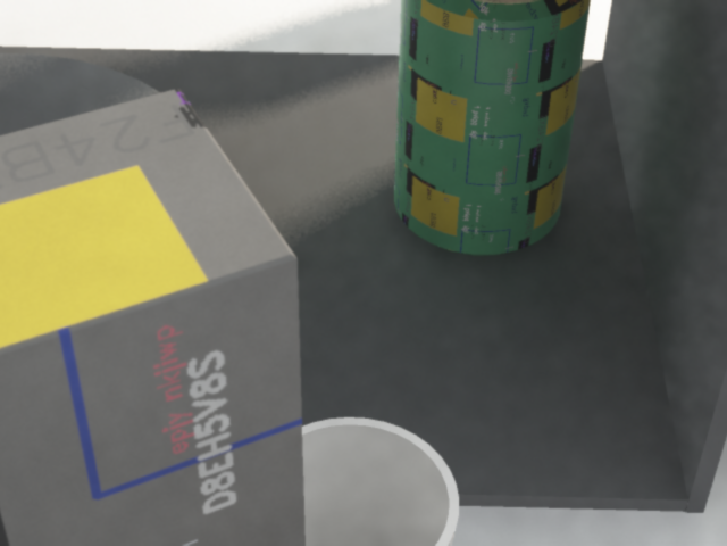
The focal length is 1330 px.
Q: depth from camera for the spot at pixel (x=31, y=182)
(Unit: centimeters)
A: approximately 24.9 centimetres
Q: At what distance from the camera does the spot at pixel (x=244, y=521) appear? (Unit: centimeters)
A: approximately 27.8 centimetres
Q: What's the z-distance of the spot at pixel (x=432, y=215) from the camera? (Unit: centimeters)
A: approximately 62.1 centimetres
Q: From the viewpoint of this shot, is the spot at pixel (x=389, y=462) under 100 centimetres away?
A: yes
Q: Tell me the distance from the viewpoint to the spot at pixel (x=492, y=138). (Unit: centimeters)
A: approximately 58.1 centimetres
Q: does the spot at pixel (x=174, y=238) exceed 58 centimetres in distance from the camera
A: no
